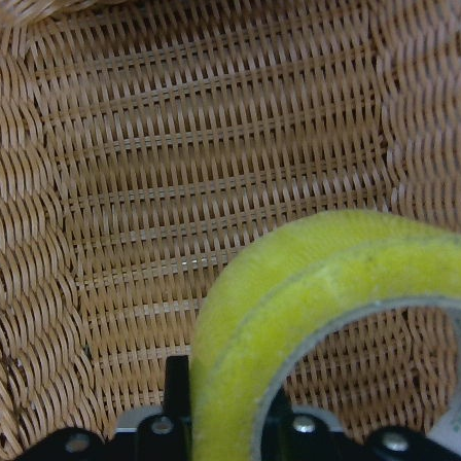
<question>To aim straight at the tape seen at (x=417, y=266), how far up or down in the gripper frame should the gripper travel in cm?</question>
<answer>Up: 4.8 centimeters</answer>
<question>How far does the tape seen at (x=417, y=266) sit to either side of the jaws in cm?</question>
<answer>Right: 5.0 centimeters</answer>
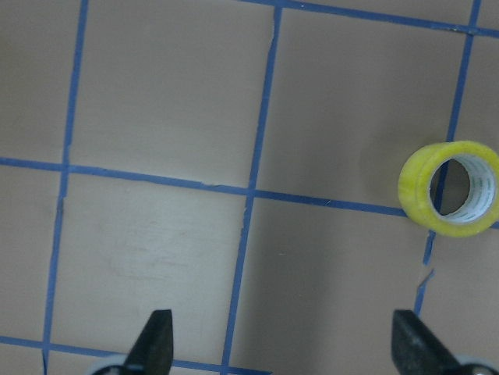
<question>How far does the tape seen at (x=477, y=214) sit to either side of the jaws in cm?</question>
<answer>Right: 25.7 centimeters</answer>
